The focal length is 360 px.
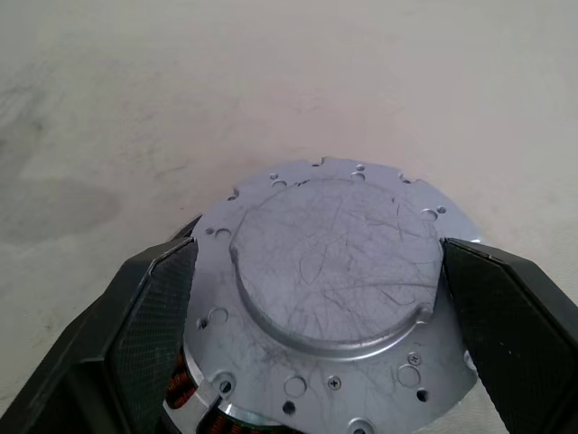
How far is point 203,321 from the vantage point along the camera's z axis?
0.301 feet

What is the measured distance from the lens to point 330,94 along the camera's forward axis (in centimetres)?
18.7

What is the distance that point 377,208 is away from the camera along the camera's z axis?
101mm

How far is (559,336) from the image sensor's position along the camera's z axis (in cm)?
5.8

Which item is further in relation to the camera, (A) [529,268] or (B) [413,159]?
(B) [413,159]

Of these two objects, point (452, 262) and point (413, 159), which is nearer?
point (452, 262)

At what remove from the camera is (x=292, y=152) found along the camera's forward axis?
0.552 feet

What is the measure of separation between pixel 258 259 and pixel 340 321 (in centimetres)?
2.6

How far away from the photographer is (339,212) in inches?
4.01

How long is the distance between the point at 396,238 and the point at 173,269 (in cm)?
5.7

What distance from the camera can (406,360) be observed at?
0.266 feet

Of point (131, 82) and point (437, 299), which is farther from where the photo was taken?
point (131, 82)

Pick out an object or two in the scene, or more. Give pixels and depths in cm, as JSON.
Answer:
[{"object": "lid", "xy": [334, 272], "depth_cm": 9.0}]

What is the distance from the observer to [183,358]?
0.087 metres

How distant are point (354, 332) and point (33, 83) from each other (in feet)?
0.778

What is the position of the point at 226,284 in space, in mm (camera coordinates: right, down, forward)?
(-16, 18, 95)

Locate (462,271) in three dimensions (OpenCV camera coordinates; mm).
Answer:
(42, 13, 84)

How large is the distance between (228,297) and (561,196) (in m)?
0.140
